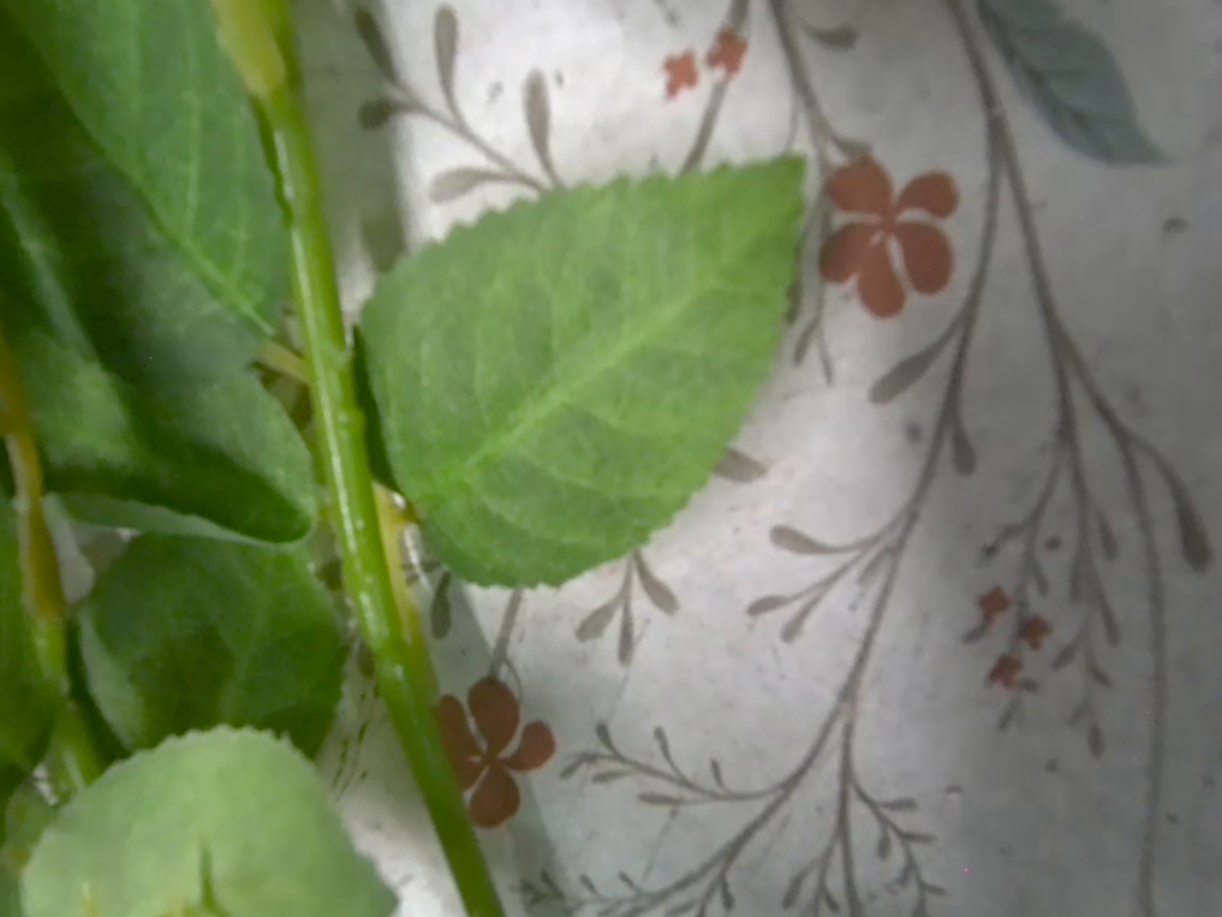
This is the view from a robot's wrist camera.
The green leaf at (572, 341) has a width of 40 millimeters.
